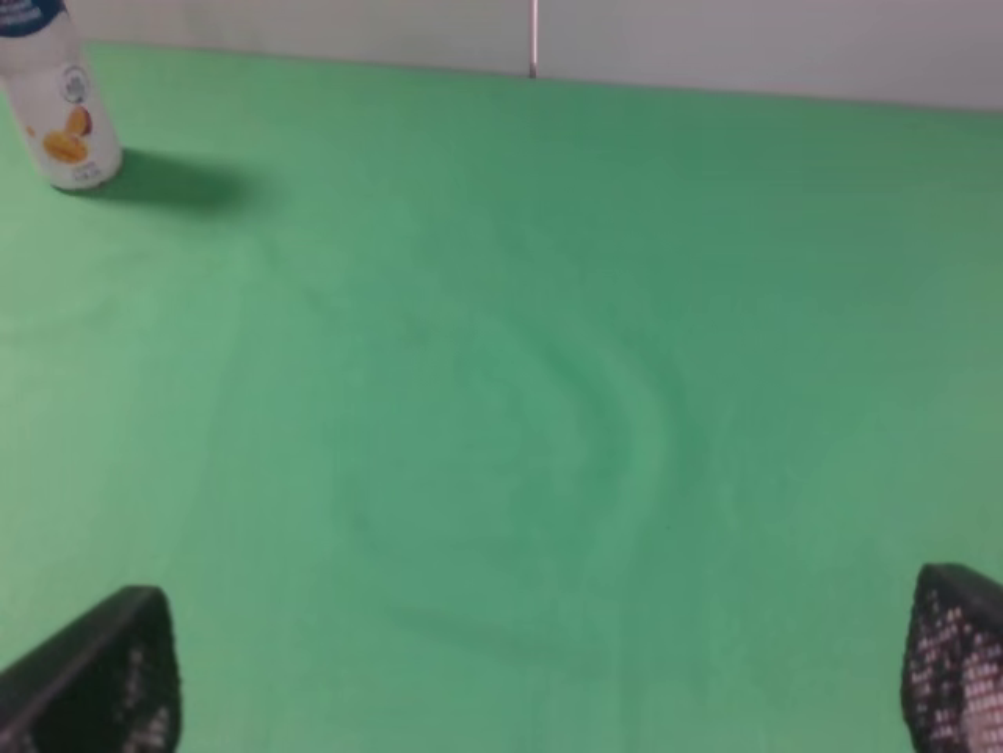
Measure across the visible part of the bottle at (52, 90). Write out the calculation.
Physical size: about 4.7 cm
Endpoints: (12, 107), (91, 76)
Size in the image = sqrt((91 - 12)^2 + (107 - 76)^2) = 85 px
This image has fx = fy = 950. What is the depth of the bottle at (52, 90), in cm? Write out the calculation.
Distance = focal length * physical size / size in the image = 950 * 4.7 / 85 = 52.5 cm
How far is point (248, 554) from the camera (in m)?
0.41
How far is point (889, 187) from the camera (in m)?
0.60
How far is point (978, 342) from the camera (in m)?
0.51
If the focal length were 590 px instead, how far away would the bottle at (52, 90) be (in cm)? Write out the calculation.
Distance = focal length * physical size / size in the image = 590 * 4.7 / 85 = 32.6 cm
